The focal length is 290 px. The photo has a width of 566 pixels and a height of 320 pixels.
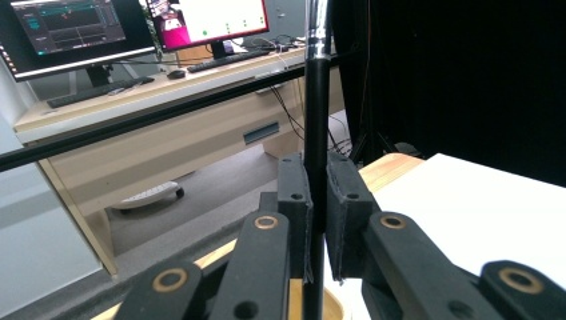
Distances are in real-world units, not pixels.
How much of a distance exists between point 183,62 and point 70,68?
56.7cm

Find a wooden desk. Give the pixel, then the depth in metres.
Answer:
(166, 134), 1.292 metres

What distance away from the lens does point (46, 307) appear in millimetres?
1180

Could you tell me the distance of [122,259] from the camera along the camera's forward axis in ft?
4.703

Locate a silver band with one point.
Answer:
(318,40)

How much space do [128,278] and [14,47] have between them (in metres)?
1.111

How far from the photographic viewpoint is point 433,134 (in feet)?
4.812

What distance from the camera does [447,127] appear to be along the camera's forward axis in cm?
138.1

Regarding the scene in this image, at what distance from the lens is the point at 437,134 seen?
1.448 meters

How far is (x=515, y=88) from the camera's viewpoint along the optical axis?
1.071 m

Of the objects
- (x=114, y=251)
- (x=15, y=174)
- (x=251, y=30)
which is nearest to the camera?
(x=15, y=174)

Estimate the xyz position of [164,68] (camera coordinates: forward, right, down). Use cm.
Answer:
(170.5, -70.2, -54.0)

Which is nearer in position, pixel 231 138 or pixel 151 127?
pixel 151 127

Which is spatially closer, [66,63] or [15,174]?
[15,174]

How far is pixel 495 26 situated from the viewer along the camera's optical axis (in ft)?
3.427

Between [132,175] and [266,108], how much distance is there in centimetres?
71.2

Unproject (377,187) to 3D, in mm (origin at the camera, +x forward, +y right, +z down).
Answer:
(513, 166, 49)

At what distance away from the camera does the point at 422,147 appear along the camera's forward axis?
1.548 meters

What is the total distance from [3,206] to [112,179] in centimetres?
34.7
